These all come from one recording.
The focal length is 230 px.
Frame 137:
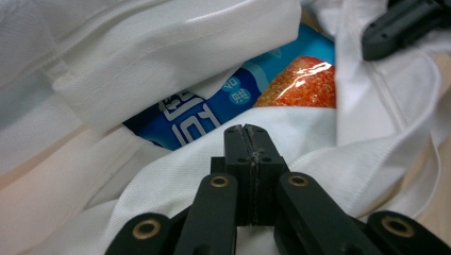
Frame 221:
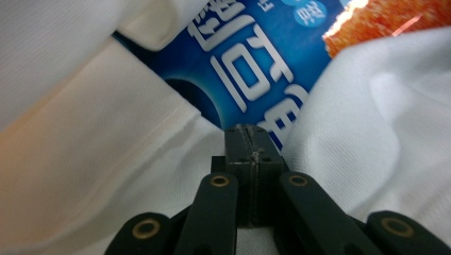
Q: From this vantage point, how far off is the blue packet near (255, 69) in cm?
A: 13.5cm
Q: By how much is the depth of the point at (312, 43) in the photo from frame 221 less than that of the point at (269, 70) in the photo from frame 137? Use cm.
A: 6.5cm
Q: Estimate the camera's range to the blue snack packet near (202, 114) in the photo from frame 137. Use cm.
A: 19.3cm
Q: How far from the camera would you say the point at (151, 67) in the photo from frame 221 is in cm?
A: 15.3cm
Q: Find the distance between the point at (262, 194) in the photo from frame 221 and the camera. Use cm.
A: 8.0cm
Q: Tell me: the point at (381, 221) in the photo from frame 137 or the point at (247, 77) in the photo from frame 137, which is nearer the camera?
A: The point at (381, 221) in the photo from frame 137
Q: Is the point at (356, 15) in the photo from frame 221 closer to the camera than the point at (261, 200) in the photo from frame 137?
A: No
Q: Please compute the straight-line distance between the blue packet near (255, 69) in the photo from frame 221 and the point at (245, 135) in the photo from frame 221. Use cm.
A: 5.1cm
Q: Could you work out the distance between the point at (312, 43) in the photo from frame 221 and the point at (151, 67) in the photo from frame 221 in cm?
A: 10.1cm
